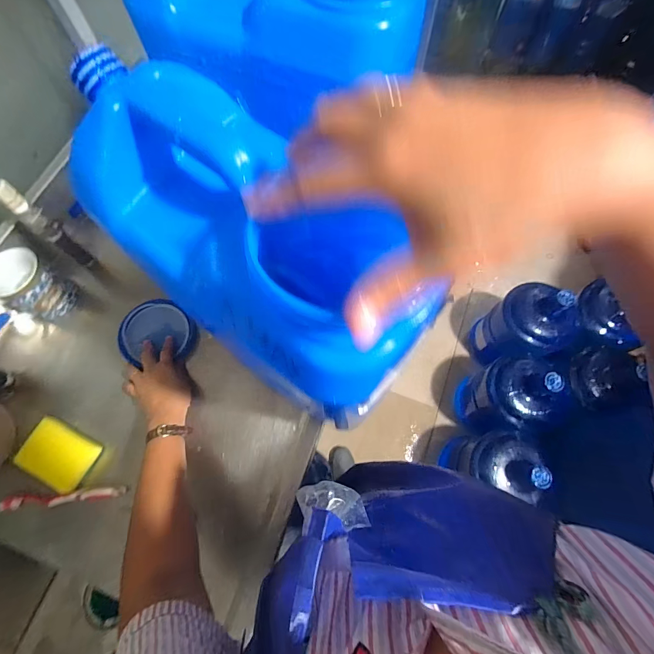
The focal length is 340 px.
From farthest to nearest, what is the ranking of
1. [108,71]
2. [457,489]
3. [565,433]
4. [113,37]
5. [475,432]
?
[475,432] → [565,433] → [113,37] → [457,489] → [108,71]

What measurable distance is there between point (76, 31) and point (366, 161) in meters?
0.81

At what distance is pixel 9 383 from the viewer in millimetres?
577

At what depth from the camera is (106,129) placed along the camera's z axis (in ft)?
0.82

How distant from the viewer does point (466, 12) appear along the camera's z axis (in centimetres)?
177.8

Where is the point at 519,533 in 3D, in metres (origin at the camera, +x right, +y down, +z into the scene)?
(0.137, 0.147, 0.245)

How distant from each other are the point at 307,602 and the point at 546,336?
116.3 cm

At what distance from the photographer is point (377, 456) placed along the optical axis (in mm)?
1288

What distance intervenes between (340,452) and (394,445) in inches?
8.17

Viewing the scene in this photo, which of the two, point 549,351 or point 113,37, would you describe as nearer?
point 113,37

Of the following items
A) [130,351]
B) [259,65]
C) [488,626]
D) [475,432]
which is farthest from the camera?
[475,432]

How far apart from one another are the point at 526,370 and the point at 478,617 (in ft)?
3.40

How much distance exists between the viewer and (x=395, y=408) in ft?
4.36

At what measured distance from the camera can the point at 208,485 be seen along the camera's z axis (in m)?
0.54

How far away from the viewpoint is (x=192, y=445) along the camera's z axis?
1.831 feet

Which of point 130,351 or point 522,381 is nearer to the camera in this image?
point 130,351

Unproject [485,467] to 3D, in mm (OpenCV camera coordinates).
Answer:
(457, 403, 991)

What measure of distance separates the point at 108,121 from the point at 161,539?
16.28 inches

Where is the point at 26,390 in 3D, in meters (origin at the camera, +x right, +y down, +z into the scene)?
(-0.514, 0.108, 0.588)

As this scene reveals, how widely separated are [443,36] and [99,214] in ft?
7.76

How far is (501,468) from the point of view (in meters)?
0.97

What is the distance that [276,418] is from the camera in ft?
1.87

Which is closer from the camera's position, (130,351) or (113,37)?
(130,351)
